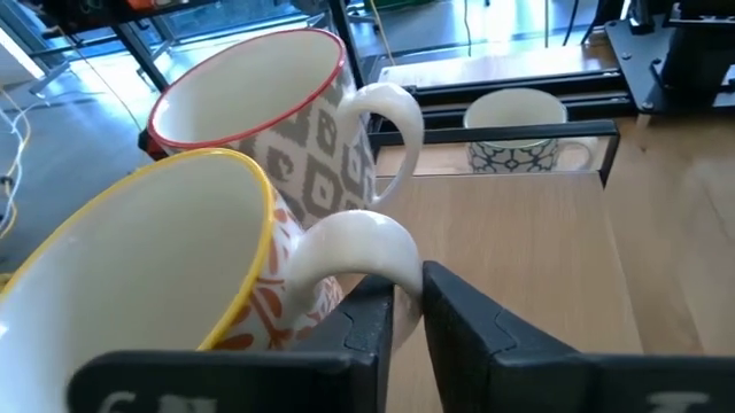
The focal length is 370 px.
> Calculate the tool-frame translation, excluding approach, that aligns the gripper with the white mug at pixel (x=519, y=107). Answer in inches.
Go 4.8 in to the right and 1.2 in up.
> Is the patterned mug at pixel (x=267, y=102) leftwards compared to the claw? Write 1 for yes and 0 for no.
1
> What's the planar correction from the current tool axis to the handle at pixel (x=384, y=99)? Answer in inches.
Aligning the claw with the handle at pixel (x=384, y=99) in the gripper frame takes 0.2 in to the left and 1.8 in up.
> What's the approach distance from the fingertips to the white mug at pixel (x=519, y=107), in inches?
Something like 9.6 in.
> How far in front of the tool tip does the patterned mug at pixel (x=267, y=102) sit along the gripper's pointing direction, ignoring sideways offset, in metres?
About 0.069 m.
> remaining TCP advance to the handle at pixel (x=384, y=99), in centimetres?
The handle at pixel (x=384, y=99): 5.2 cm.
